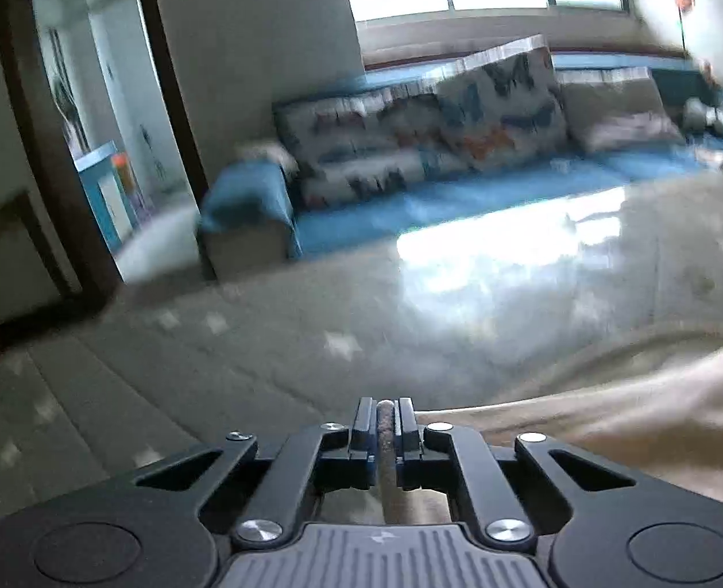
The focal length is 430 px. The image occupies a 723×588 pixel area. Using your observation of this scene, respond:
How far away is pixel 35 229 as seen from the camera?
1.74 meters

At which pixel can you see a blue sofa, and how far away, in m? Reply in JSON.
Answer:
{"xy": [440, 188], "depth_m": 1.418}

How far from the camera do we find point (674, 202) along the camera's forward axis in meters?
0.36

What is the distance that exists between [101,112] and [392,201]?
11.377 feet

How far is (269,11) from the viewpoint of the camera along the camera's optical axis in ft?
4.95

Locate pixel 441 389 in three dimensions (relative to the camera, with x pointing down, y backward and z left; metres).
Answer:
(0.052, -0.229, -0.044)

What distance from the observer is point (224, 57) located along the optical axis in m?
1.57

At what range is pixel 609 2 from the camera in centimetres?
218.5

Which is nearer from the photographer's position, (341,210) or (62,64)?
(341,210)

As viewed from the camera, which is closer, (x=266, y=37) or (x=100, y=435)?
(x=100, y=435)

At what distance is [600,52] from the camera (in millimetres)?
1905

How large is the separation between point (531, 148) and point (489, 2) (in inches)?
56.85

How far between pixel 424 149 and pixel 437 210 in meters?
0.41

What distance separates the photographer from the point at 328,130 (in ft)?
5.07

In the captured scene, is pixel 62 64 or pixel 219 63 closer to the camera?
pixel 219 63

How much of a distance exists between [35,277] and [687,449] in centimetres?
257.5

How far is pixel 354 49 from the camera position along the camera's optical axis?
1653 mm

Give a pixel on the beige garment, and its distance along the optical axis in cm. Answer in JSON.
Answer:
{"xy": [669, 418], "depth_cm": 15.6}

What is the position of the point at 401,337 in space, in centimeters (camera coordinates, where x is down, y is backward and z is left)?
(2.8, -27.4, -2.6)
